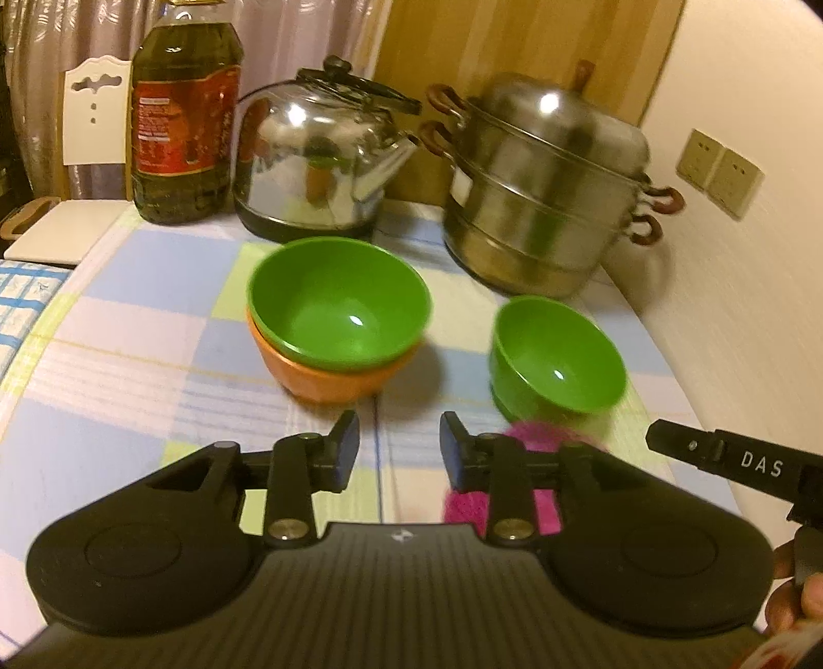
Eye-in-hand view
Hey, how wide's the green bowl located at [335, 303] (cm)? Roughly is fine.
15
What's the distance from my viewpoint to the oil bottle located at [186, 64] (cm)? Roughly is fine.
32
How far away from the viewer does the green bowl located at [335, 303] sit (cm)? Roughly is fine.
37
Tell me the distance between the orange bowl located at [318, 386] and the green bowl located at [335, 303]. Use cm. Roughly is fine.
11
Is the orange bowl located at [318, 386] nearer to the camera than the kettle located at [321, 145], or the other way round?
orange bowl
